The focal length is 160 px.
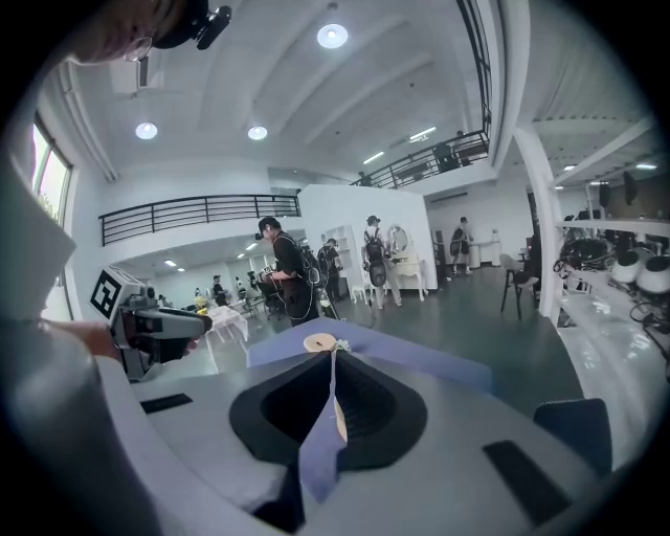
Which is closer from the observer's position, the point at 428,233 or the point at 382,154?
the point at 428,233

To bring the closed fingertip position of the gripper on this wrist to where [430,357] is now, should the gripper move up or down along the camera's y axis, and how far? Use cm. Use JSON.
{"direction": "down", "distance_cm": 32.0}

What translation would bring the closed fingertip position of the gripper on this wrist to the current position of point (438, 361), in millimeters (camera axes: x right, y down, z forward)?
(425, 322, 411)

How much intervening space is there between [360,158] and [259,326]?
805.3cm

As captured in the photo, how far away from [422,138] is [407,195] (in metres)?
5.238

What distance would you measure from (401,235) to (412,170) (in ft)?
8.348

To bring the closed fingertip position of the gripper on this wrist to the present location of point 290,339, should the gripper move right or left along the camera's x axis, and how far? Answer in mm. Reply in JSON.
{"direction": "left", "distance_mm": 287}

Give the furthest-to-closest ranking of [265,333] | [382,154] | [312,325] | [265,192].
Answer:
[382,154] → [265,192] → [265,333] → [312,325]

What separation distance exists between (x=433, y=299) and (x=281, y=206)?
16.825 ft

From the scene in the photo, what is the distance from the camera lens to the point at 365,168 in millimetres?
7057

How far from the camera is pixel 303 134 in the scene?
469.7cm

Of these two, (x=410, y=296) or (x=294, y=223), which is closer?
(x=410, y=296)

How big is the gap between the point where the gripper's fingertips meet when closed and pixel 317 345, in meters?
0.837

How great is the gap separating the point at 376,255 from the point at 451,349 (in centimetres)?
186.4

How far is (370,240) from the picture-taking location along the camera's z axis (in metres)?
2.773

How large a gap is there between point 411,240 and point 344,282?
2.017 m

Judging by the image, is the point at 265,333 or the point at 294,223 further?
the point at 294,223

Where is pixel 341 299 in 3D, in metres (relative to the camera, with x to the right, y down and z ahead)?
(0.177, 0.789, 4.018)

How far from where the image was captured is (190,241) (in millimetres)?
3010

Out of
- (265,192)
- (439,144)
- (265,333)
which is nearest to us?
(265,333)

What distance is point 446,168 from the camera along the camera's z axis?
341.5cm

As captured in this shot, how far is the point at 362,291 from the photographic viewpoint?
357.7cm

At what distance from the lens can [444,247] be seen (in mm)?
4090

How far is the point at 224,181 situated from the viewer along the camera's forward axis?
3811 millimetres

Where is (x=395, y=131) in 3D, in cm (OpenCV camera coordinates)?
(243.4, -558.8, 492.2)

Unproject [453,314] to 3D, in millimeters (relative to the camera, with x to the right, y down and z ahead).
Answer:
(1796, 683, 2004)

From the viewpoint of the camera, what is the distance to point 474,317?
172.8 centimetres
